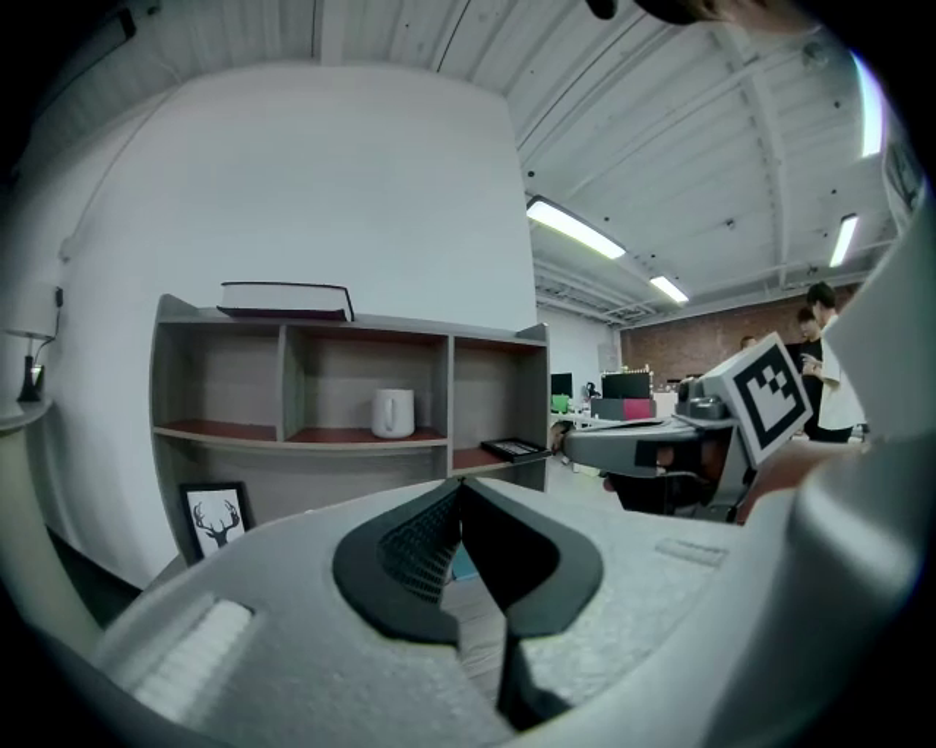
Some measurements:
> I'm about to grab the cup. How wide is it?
Approx. 8.0 centimeters.
